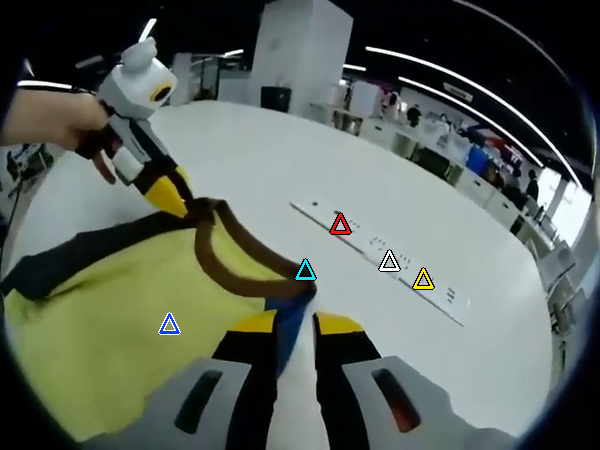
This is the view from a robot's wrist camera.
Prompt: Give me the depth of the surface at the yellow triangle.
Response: ~20.4 centimetres

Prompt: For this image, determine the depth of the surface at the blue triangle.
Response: ~11.7 centimetres

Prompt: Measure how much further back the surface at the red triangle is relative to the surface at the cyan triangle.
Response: ~8.6 centimetres

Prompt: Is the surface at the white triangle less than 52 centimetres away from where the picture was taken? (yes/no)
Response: Yes

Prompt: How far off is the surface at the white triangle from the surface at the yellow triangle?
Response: ~5.2 centimetres

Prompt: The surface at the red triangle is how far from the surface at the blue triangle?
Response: ~22.9 centimetres

